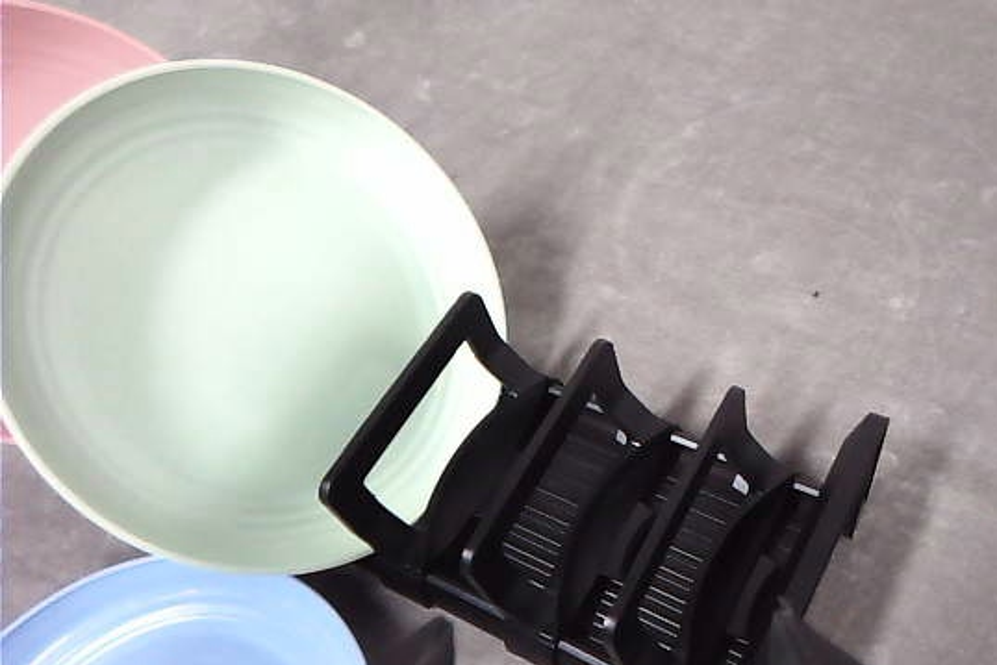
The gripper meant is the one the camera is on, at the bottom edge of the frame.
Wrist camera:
Seen from the wrist camera, the pink plate at [56, 50] is offset from the fingertips by 10.2 inches left.
In camera coordinates, the pink plate at [56, 50] has a depth of 15.3 inches.
The gripper's vertical error to the pink plate at [56, 50], expressed in its own frame, is 4.0 inches up.
